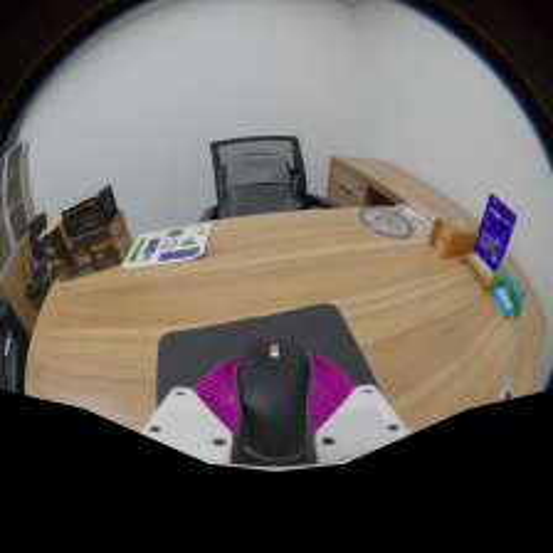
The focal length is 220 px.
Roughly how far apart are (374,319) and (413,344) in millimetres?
73

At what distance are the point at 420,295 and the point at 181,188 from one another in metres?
1.627

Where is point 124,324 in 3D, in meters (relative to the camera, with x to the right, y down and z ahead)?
(-0.239, 0.077, 0.270)

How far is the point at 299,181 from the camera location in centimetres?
92.6

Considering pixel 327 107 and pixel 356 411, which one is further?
pixel 327 107

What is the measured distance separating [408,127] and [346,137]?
0.565m

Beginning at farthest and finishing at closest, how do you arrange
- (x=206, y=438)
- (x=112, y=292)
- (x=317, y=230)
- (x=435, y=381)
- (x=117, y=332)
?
(x=317, y=230), (x=112, y=292), (x=117, y=332), (x=435, y=381), (x=206, y=438)

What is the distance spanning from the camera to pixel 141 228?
152.8 cm

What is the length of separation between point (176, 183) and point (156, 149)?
13.06 inches

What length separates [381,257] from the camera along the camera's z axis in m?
0.395

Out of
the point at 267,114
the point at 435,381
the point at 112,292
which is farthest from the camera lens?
the point at 267,114

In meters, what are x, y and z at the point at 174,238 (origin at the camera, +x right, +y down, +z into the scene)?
(-0.234, -0.085, 0.448)

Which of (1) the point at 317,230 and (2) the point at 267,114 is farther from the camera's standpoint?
(2) the point at 267,114

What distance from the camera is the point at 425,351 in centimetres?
23.7

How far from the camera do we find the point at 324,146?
1.420 meters

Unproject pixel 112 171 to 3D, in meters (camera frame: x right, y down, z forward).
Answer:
(-1.281, -0.809, 1.142)

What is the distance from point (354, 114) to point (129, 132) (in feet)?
5.619

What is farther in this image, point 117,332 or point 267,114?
point 267,114

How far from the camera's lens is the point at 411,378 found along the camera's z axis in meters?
0.211

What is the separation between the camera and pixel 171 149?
1210 millimetres

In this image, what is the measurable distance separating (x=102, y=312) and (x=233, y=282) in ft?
0.830

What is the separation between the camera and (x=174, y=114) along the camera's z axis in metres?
1.039

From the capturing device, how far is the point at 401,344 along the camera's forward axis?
0.252 m
